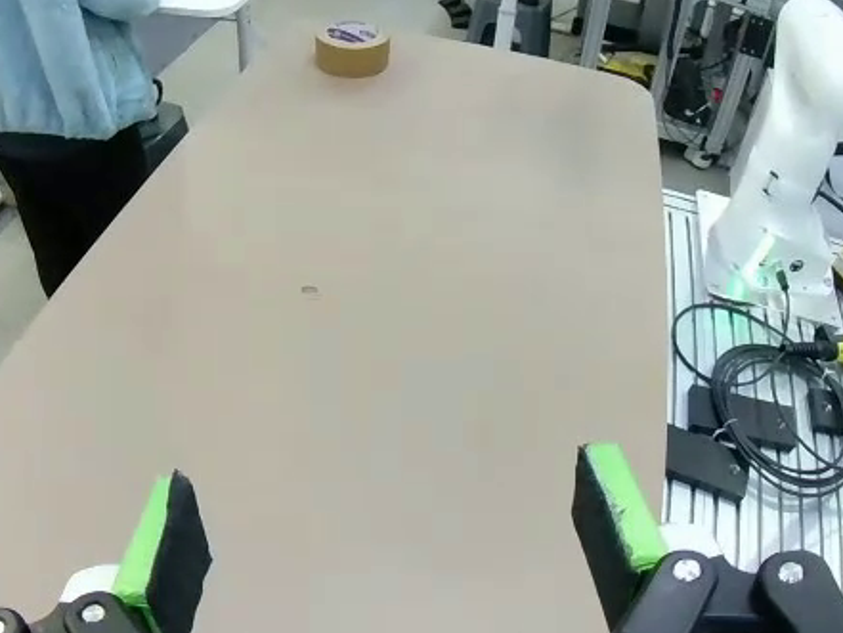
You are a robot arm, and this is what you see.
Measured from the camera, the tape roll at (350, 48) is 90.1 centimetres away.
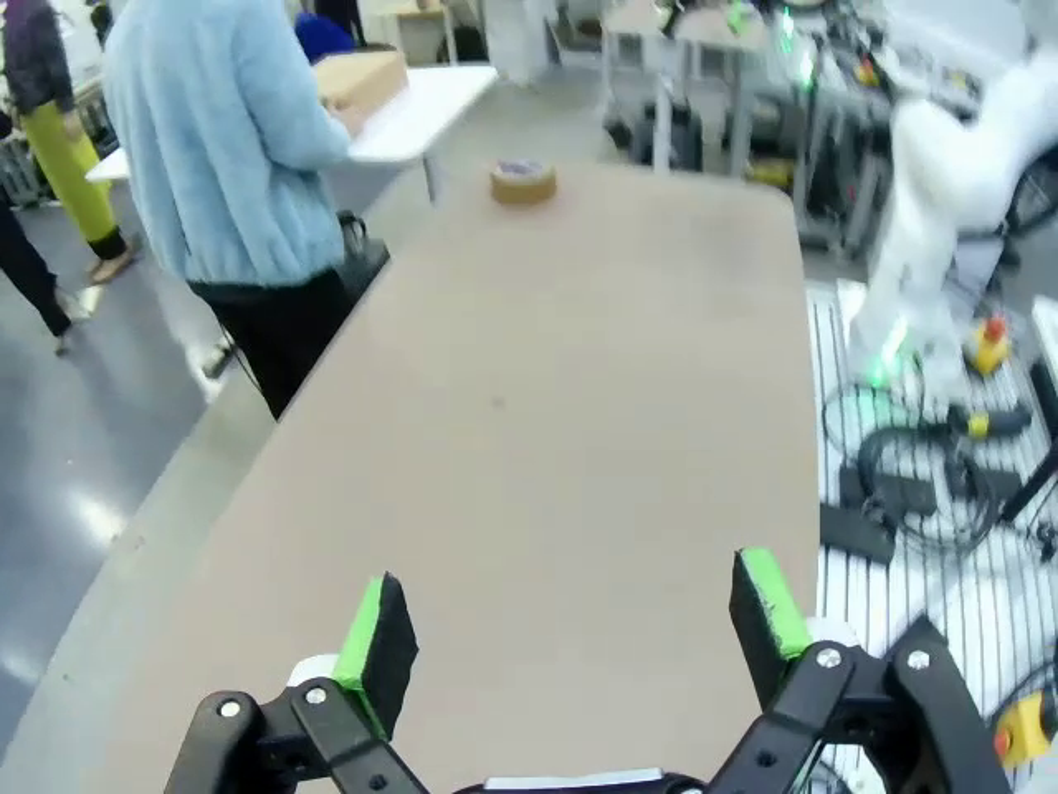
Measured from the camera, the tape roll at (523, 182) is 87.6 centimetres away.
